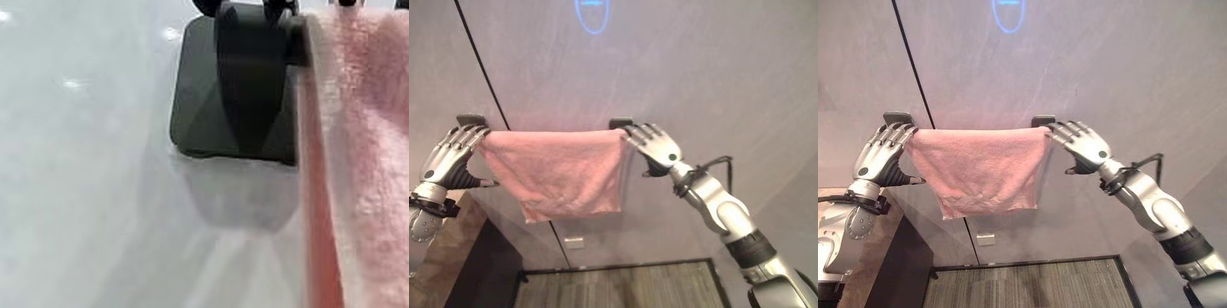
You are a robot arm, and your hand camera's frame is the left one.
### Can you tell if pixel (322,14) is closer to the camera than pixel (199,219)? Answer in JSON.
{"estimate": true}

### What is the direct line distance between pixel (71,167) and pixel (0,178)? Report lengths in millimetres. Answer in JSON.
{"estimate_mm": 27}

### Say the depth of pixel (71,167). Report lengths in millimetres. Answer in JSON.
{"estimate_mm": 208}

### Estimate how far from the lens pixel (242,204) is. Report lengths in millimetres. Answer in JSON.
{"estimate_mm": 192}

